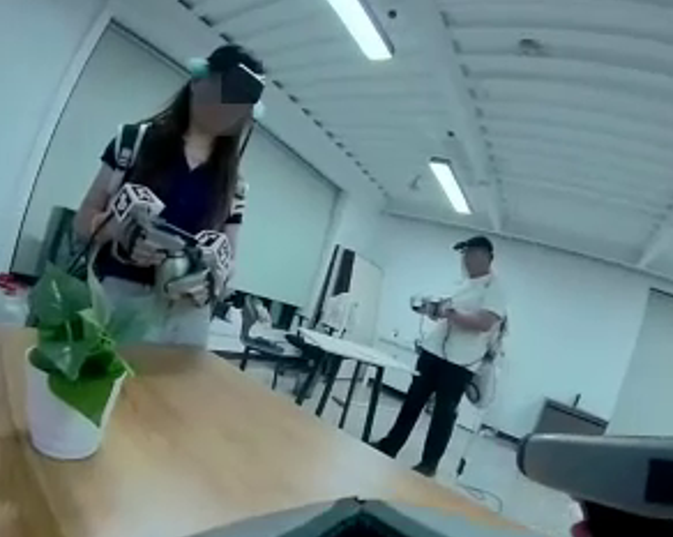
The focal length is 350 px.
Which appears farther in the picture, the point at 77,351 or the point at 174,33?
the point at 174,33

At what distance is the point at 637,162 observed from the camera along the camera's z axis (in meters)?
2.289

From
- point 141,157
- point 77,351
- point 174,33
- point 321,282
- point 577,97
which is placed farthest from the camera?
point 321,282

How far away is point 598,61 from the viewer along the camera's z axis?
5.628 ft

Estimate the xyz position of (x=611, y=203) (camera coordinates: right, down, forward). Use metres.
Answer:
(2.756, -0.750, 2.970)

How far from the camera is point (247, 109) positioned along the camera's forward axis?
35.63 inches

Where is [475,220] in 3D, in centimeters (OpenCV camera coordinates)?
(189.8, -70.1, 459.7)

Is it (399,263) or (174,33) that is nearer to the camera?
(174,33)

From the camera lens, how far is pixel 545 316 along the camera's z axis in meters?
3.892

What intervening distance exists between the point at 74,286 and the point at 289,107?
3.881 metres

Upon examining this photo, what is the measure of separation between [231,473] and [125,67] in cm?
333.3

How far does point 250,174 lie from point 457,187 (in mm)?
2204

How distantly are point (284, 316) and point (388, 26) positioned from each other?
3.488 m

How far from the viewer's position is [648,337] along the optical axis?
3202 mm

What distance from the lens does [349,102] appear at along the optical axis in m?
3.380

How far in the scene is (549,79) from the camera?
2.061 m

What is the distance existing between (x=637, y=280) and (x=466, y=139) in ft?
9.315

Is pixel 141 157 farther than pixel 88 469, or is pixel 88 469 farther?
pixel 141 157

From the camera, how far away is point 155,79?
276.7cm

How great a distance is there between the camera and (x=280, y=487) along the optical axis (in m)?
0.375

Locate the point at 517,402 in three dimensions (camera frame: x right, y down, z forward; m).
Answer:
(2.237, 1.603, 3.742)

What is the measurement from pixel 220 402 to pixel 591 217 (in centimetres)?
425.0

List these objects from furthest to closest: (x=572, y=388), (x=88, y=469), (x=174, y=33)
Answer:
1. (x=572, y=388)
2. (x=174, y=33)
3. (x=88, y=469)
